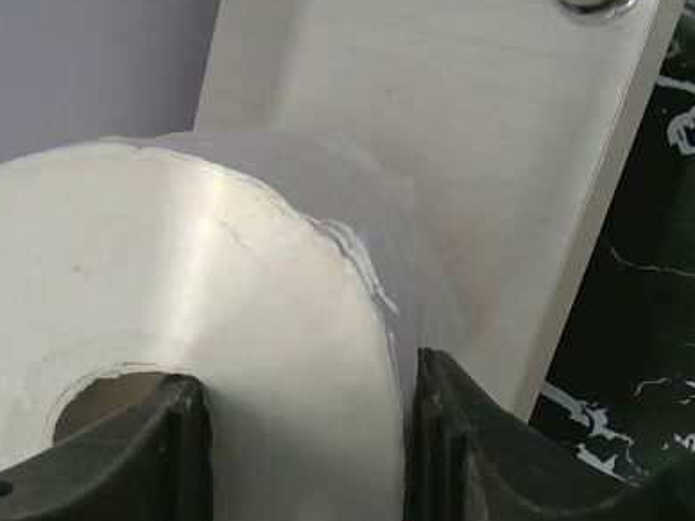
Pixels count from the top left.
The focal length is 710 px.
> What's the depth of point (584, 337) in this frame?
0.264 meters
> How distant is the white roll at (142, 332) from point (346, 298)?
0.036 meters
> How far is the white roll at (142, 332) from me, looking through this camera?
0.120 meters
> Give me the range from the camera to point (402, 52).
0.245 meters
